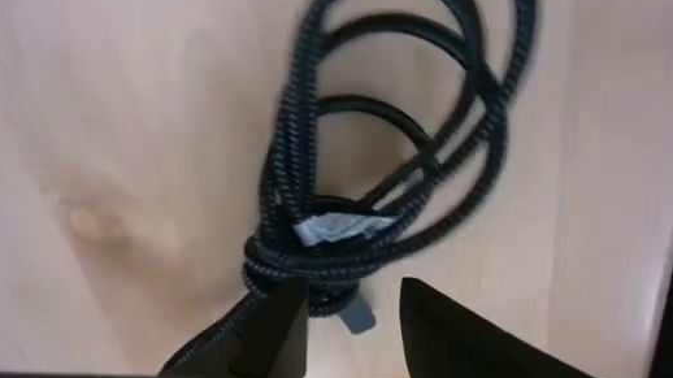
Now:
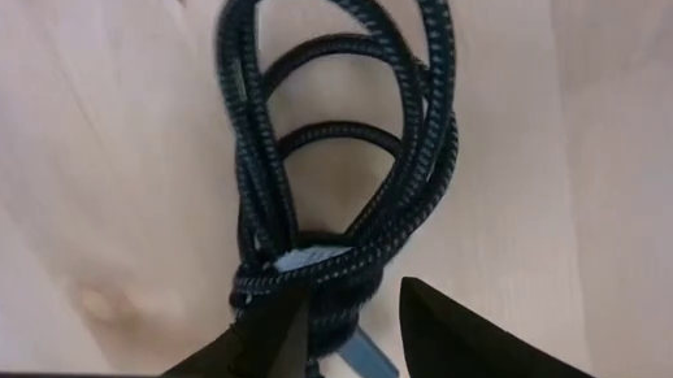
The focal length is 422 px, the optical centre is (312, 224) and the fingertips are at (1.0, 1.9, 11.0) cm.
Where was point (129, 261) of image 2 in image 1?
[129, 187]
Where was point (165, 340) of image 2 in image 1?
[155, 271]
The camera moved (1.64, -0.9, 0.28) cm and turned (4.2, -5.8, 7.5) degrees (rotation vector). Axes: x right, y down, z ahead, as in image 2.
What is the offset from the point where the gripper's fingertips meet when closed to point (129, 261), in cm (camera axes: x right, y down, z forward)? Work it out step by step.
Match in image 1: (129, 187)
Lens distortion: small
With the camera's turn undone = (129, 187) rotated by (-4.2, 5.8, -7.5) degrees = (177, 239)
Disparity in x = 177 - 129 = 48 px
Pixels from centre = 177 - 312 = -135 px
Depth = (focal length * move right - pixels from centre * move ahead) / disparity = (422 * 1.64 - (-135) * 0.28) / 48 = (692.08 - (-37.8)) / 48 = 729.88 / 48 = 15.2 cm
Right of the camera = (x - centre x) * depth / focal length = (129 - 312) * 15.2 / 422 = -6.6 cm
Down from the camera = (y - centre y) * depth / focal length = (261 - 224) * 15.2 / 422 = 1.3 cm
From the fingertips = (right, down, depth) - fingertips = (-6.6, 1.3, 15.2) - (1.0, 1.9, 11.0) = (-7.6, -0.6, 4.2) cm
Would the fingertips close on that exact spot? no
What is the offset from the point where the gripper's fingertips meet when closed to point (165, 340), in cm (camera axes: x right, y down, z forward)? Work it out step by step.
Match in image 1: (155, 271)
Lens distortion: small
With the camera's turn undone = (155, 271) rotated by (-4.2, 5.8, -7.5) degrees = (210, 318)
Disparity in x = 210 - 165 = 45 px
Pixels from centre = 210 - 312 = -102 px
Depth = (focal length * move right - pixels from centre * move ahead) / disparity = (422 * 1.64 - (-102) * 0.28) / 45 = (692.08 - (-28.56)) / 45 = 720.64 / 45 = 16.0 cm
Right of the camera = (x - centre x) * depth / focal length = (165 - 312) * 16.0 / 422 = -5.6 cm
Down from the camera = (y - centre y) * depth / focal length = (340 - 224) * 16.0 / 422 = 4.4 cm
From the fingertips = (right, down, depth) - fingertips = (-5.6, 4.4, 16.0) - (1.0, 1.9, 11.0) = (-6.6, 2.5, 5.0) cm
Would the fingertips close on that exact spot? no
